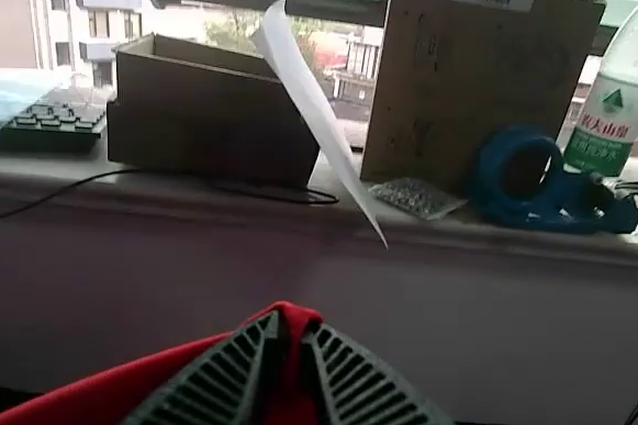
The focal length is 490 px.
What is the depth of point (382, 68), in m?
0.450
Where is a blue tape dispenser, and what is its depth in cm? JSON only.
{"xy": [521, 187], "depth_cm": 49.4}
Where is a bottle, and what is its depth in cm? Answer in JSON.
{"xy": [633, 76], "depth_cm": 47.9}
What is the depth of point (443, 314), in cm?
50.9
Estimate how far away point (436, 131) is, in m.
0.477
